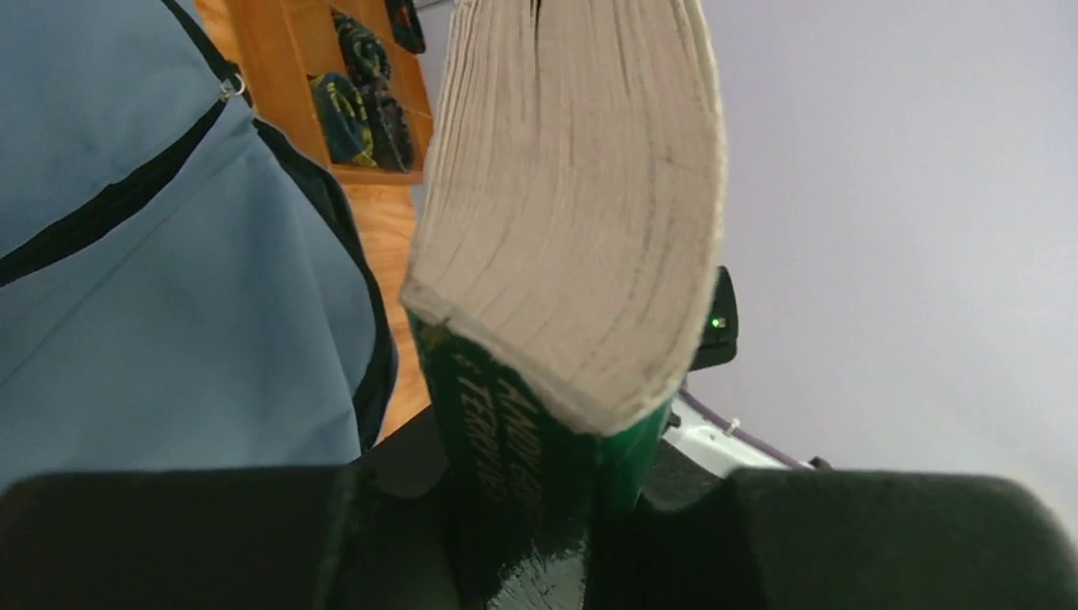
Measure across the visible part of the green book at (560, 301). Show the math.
True span: about 3.2 cm
Opposite edges: (402, 290), (706, 312)
Apparent span = sqrt((706 - 402)^2 + (312 - 290)^2) = 305 px
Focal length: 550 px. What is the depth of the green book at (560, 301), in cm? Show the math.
Distance from the camera = focal length * true span / apparent span = 550 * 3.2 / 305 = 5.8 cm
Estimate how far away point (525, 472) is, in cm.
6.8
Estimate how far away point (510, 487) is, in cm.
7.3
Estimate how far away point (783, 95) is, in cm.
75.1
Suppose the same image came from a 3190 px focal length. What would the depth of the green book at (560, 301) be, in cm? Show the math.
Distance from the camera = focal length * true span / apparent span = 3190 * 3.2 / 305 = 33.5 cm
